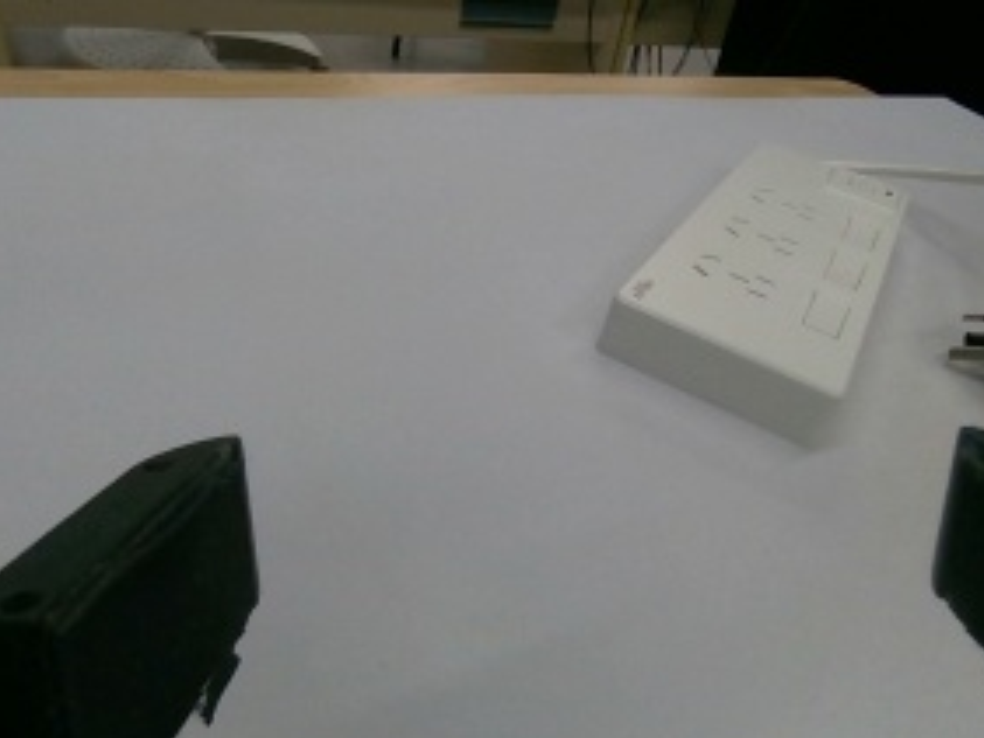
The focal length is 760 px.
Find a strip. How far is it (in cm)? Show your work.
Pixel: (765, 292)
Opposite edges: (675, 235), (865, 324)
Span in pixels = √((865 - 675)² + (324 - 235)²) = 210 px
True span ≈ 8.1 cm
Depth = focal length × true span / span in pixels = 760 × 8.1 / 210 = 29.3 cm
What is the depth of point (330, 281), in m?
0.287
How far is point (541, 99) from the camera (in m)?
0.473
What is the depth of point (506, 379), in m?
0.263
